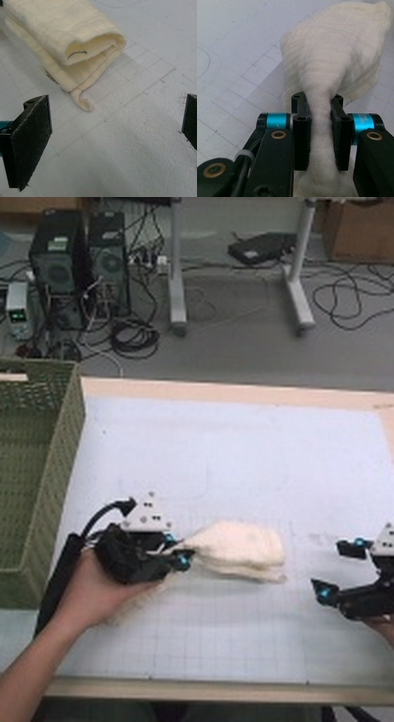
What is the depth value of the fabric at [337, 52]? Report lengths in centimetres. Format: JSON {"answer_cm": 11.7}
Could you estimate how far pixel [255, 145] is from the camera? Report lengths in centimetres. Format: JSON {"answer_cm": 7.1}
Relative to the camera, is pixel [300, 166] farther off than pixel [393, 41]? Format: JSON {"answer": false}
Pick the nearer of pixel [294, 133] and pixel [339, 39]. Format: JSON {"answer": "pixel [294, 133]"}
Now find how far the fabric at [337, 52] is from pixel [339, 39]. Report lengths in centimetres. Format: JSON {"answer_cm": 1.9}
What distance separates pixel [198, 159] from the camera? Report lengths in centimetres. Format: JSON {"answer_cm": 14.3}
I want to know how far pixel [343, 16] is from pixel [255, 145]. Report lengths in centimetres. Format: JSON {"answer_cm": 13.8}
